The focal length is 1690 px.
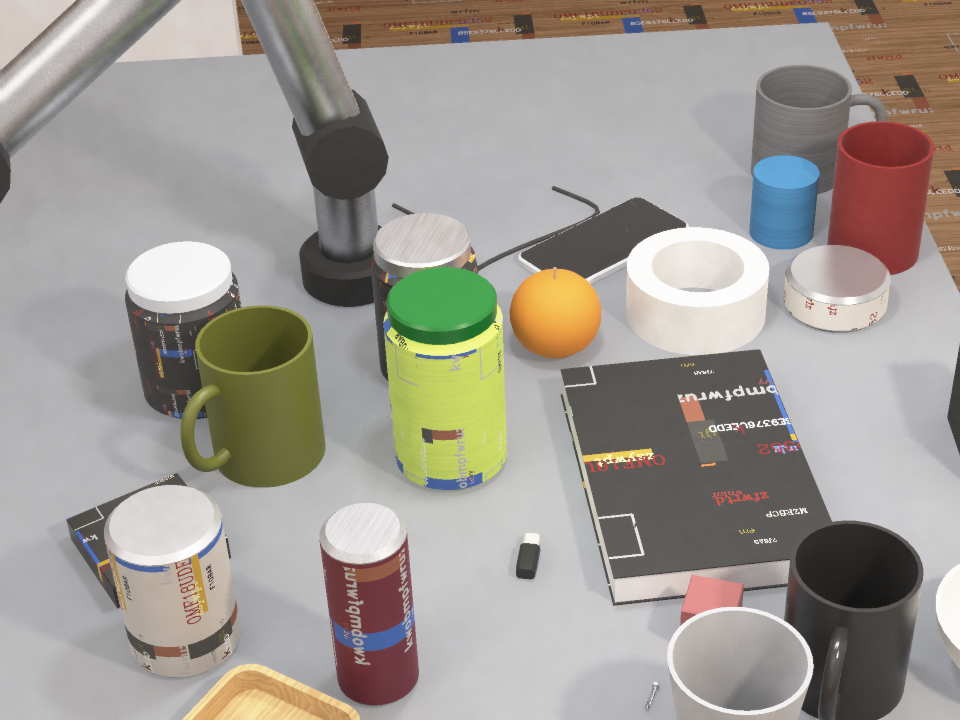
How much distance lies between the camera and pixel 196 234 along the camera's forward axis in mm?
1533

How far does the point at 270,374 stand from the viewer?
1192 mm

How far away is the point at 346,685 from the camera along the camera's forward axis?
107.4cm

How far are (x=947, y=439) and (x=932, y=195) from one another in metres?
2.080

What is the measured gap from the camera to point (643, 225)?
4.929 feet

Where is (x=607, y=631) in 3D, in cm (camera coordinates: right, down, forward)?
(8.5, 18.1, 112.4)

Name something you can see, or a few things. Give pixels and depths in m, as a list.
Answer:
- phone (601,240): 1.486 m
- jar (175,317): 1.257 m

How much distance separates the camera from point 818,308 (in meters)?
1.366

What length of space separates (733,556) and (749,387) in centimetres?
18.6

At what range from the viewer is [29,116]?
4.051 ft

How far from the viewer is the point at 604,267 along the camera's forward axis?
1452mm

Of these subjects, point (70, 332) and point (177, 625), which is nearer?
point (177, 625)

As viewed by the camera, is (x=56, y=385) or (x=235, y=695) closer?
(x=235, y=695)

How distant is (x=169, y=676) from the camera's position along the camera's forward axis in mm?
1099

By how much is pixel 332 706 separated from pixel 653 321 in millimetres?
457

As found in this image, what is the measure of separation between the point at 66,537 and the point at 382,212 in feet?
1.556

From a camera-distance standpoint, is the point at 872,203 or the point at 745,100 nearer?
the point at 872,203

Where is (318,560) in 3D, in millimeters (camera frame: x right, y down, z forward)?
(-114, 141, 1188)
